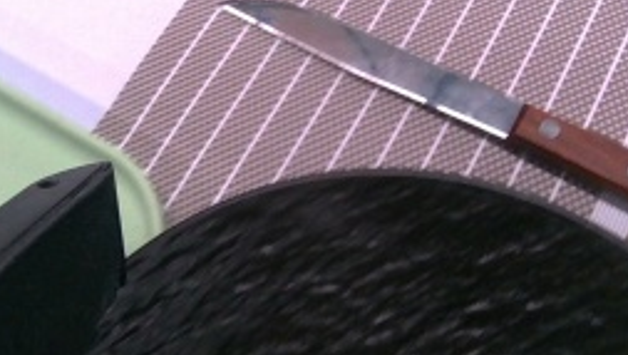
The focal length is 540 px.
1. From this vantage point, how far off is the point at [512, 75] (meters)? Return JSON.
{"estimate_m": 0.171}
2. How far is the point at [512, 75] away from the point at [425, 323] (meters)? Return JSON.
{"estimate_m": 0.085}
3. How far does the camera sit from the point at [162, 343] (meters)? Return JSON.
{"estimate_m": 0.143}
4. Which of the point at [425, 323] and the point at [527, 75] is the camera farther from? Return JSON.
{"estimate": "point at [527, 75]"}
